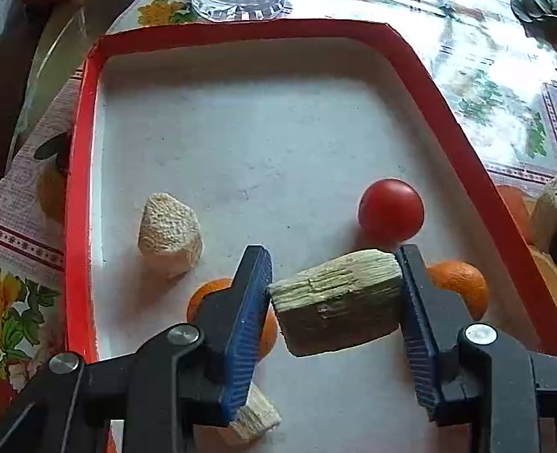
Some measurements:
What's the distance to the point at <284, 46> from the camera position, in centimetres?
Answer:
25.5
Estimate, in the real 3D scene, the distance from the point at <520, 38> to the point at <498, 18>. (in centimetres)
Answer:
3.2
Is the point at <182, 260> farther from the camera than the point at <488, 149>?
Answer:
No.
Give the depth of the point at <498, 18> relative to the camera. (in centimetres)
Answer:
33.5
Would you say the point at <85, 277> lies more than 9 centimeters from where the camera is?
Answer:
Yes.
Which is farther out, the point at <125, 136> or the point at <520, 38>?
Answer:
point at <520, 38>
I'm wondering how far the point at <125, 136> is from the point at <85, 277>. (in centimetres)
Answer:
9.3
